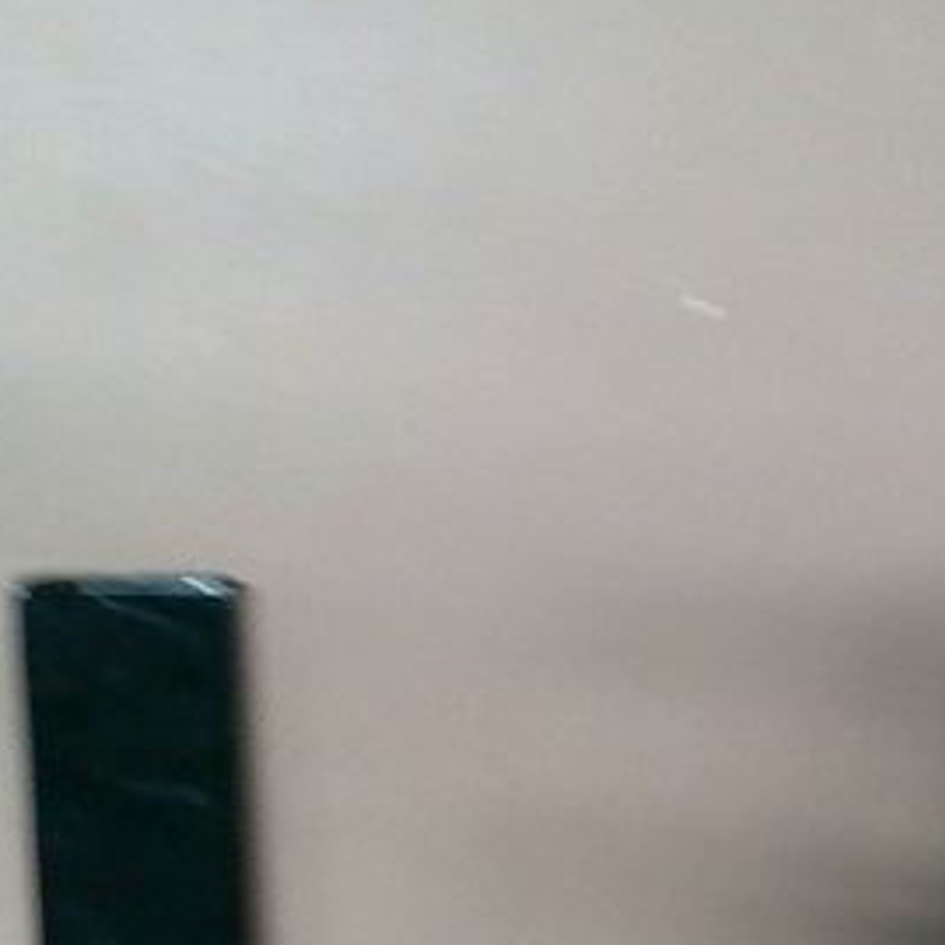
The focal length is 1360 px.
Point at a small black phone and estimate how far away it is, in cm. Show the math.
Location: (138, 701)
Opposite edges: (33, 813), (250, 805)
Size in pixels = √((250 - 33)² + (813 - 805)²) = 217 px
Real size ≈ 7.3 cm
Distance = focal length · real size / size in pixels = 1360 · 7.3 / 217 = 45.8 cm
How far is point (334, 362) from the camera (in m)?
0.415
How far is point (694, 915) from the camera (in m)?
0.441
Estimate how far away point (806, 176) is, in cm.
39.9
